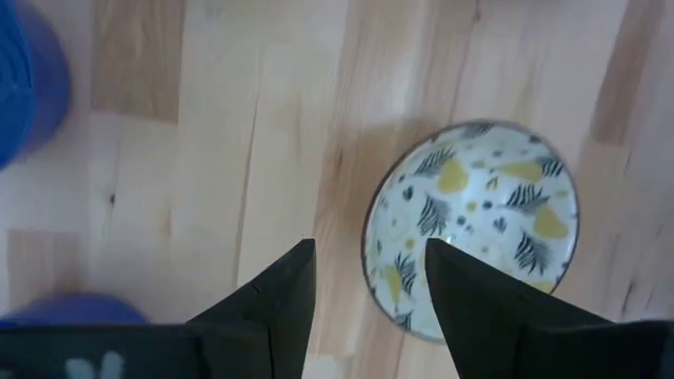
The lateral offset of the patterned bowl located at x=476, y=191 from the gripper fingertips is 0.079 m to the right.
Depth-wise, along the approach, the patterned bowl lies in front of the fingers by 0.111 m.
